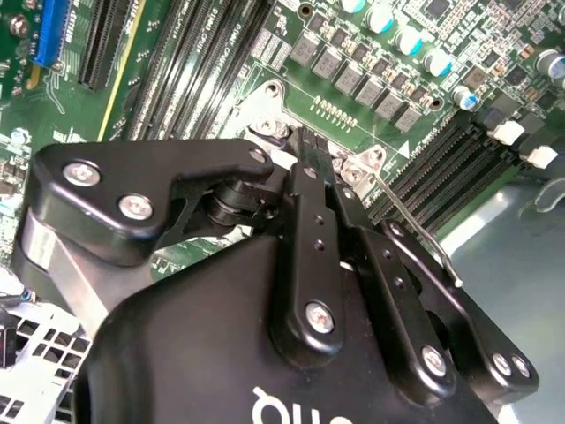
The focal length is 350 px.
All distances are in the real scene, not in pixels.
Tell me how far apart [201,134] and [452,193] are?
126 mm

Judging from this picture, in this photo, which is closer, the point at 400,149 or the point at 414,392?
the point at 414,392

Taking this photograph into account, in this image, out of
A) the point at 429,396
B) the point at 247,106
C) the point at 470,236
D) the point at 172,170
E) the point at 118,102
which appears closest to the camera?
the point at 429,396

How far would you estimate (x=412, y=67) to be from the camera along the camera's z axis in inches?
5.57

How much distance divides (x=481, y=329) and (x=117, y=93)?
0.140 m

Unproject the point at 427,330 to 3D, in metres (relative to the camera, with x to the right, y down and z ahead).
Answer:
(0.034, 0.028, 0.081)

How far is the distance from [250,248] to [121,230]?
3.1 cm

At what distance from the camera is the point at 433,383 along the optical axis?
0.068 m

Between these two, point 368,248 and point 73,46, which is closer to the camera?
point 368,248

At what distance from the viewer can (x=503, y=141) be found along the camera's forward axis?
0.139 meters

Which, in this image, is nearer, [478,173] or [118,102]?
[118,102]

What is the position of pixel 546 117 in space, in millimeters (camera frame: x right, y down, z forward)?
(116, -41, 151)

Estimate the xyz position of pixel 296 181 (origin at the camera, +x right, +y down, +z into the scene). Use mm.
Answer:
(5, -10, 121)

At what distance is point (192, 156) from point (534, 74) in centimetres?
14.0

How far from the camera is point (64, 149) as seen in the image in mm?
75

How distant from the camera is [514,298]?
0.148m

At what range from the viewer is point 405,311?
0.271 feet

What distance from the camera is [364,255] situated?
100mm

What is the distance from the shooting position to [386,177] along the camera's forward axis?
17.3 cm

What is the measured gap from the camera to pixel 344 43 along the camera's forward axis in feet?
0.449

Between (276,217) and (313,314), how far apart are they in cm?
5.1

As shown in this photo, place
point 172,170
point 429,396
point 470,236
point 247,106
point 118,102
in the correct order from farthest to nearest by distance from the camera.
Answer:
point 470,236
point 247,106
point 118,102
point 172,170
point 429,396

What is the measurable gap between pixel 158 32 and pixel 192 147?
6.1 cm
